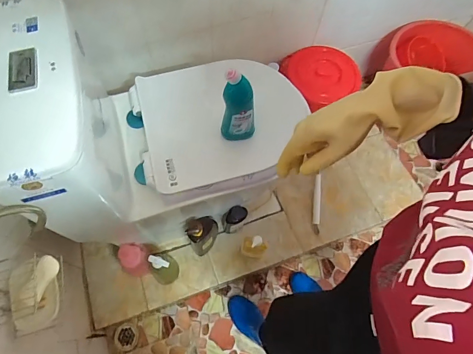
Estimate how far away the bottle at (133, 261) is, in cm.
104.4
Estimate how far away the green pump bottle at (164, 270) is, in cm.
102.9
